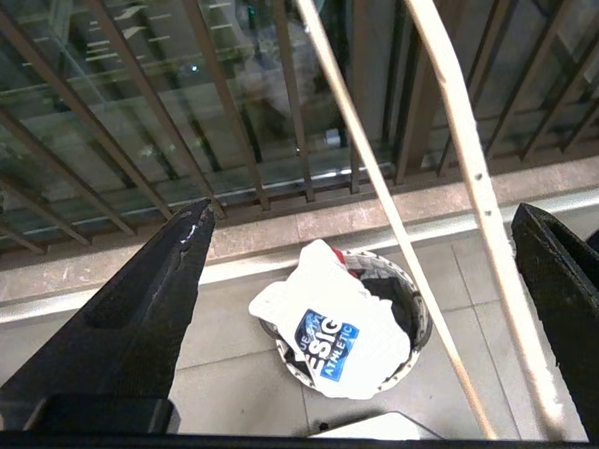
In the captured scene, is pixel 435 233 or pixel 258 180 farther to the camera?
pixel 435 233

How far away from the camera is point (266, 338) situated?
1335 millimetres

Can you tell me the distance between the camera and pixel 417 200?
1.189m

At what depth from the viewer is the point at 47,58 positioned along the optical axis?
2.194ft

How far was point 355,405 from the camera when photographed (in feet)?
4.032

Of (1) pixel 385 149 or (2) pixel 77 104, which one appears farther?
(1) pixel 385 149

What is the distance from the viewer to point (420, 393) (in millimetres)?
1220

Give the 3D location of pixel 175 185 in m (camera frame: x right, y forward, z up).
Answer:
(-0.309, 1.046, 0.098)

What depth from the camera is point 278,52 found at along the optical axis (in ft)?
2.384

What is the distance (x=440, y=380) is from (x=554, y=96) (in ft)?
2.838

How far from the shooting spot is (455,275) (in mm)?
1359

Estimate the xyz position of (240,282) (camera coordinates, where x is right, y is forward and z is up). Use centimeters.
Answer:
(-20.0, 141.0, -19.9)

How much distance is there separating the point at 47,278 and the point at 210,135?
0.704 metres

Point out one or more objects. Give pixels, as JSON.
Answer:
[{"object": "laundry basket", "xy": [418, 311]}]

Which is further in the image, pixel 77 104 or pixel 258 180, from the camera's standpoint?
pixel 258 180

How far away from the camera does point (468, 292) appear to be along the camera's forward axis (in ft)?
4.368

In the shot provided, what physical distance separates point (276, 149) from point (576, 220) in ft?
3.766

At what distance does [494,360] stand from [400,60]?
0.966m
